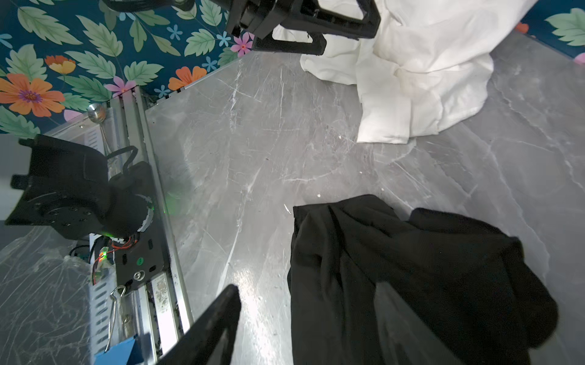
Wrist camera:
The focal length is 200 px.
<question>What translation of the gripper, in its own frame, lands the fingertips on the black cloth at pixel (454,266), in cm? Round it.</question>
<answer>13 cm to the right / 6 cm down / 6 cm forward</answer>
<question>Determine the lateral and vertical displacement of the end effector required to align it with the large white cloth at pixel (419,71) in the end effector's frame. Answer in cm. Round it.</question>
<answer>18 cm to the right / 8 cm up</answer>
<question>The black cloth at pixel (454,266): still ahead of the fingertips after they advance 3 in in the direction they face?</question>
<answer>no</answer>
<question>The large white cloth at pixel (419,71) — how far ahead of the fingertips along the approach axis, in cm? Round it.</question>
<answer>around 29 cm</answer>
